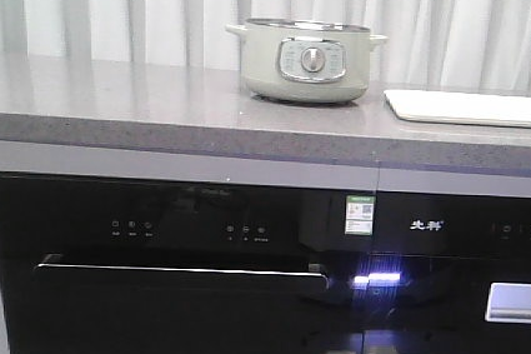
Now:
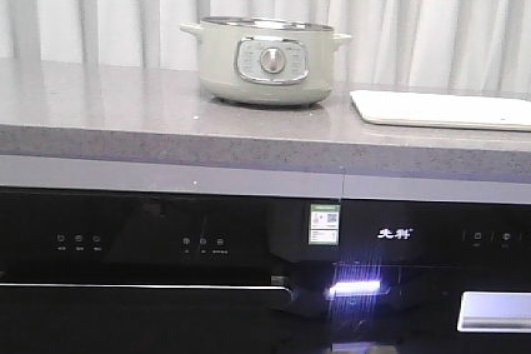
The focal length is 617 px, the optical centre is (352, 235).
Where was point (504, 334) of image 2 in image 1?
[530, 325]
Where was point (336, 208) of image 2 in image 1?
[371, 199]
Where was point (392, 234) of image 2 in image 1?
[424, 226]
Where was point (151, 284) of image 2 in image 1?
[197, 269]
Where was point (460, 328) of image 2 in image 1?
[488, 318]
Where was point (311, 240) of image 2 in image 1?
[347, 230]
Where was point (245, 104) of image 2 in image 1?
[285, 101]
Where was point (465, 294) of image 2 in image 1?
[493, 285]
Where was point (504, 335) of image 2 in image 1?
[530, 326]
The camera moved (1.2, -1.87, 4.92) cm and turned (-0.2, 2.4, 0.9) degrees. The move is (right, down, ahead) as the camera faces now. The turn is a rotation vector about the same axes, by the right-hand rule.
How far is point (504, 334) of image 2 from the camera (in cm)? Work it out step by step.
In image 1: (530, 325)
Lens distortion: small
Corrected for the turn = (530, 325) rotated by (0.2, -2.4, -0.9) degrees = (504, 319)
Shift in y = 319 - 334 = -15 px
Pixels from centre = 319 - 235 = 84 px
Depth = (focal length * move down - pixels from centre * move ahead) / shift = (617 * (-1.87) - 84 * 4.92) / (-15) = (-1153.79 - 413.28) / (-15) = -1567.07 / (-15) = 104.5 cm
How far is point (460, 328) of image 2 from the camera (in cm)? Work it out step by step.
In image 1: (488, 318)
Lens distortion: small
Corrected for the turn = (488, 318) rotated by (0.2, -2.4, -0.9) degrees = (462, 313)
Shift in y = 313 - 328 = -15 px
Pixels from centre = 313 - 235 = 78 px
Depth = (focal length * move down - pixels from centre * move ahead) / shift = (617 * (-1.87) - 78 * 4.92) / (-15) = (-1153.79 - 383.76) / (-15) = -1537.55 / (-15) = 102.5 cm
